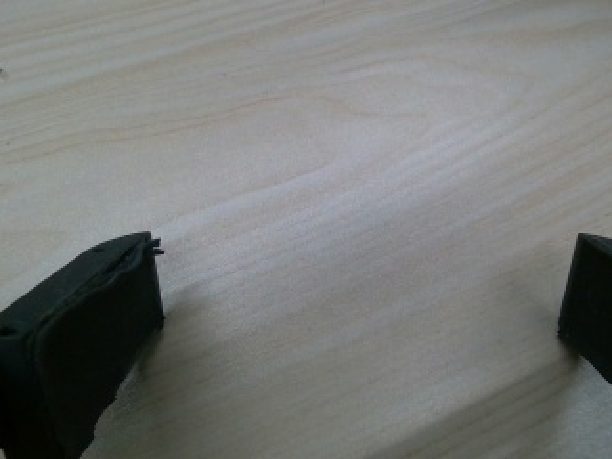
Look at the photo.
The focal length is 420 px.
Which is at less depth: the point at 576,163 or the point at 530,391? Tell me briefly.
Should be the point at 530,391.
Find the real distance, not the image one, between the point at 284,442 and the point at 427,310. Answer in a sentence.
I'd say 1.8 inches.
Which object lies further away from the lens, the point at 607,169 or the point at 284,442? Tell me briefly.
The point at 607,169.
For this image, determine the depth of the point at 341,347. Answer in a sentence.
It's about 4.0 inches away.
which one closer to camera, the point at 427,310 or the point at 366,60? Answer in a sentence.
The point at 427,310 is in front.
